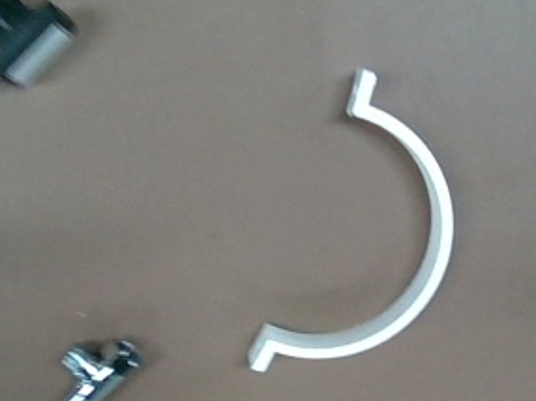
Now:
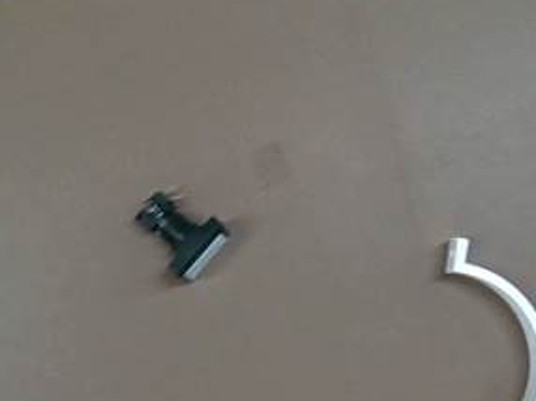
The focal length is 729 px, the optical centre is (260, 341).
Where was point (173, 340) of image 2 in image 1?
out of view
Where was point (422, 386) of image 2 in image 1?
[299, 251]
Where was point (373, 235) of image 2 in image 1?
[261, 53]
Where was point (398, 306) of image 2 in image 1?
[282, 149]
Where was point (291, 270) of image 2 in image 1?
[152, 87]
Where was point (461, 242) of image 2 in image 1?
[369, 77]
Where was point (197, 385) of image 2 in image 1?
[27, 219]
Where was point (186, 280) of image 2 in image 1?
[14, 84]
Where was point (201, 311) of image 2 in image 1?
[34, 127]
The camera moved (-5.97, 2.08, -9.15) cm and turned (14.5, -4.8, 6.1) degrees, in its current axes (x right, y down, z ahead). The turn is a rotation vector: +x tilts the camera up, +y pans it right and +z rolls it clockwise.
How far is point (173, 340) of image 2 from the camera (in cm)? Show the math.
Match in image 1: out of view, so can't triangulate
Depth by eye ≈ 55.0 cm
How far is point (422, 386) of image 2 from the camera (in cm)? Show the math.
Match in image 1: (299, 251)
Lens distortion: small
Without the rotation = (299, 251) rotated by (-14.5, 4.8, -6.1) degrees = (361, 429)
Parallax in x = 361 - 422 = -61 px
Pixels from centre = 361 - 260 = 101 px
Depth = (focal length * move right - pixels from centre * move ahead) / parallax = (729 * (-5.97) - 101 * (-9.15)) / (-61) = (-4352.13 - (-924.15)) / (-61) = -3427.98 / (-61) = 56.2 cm
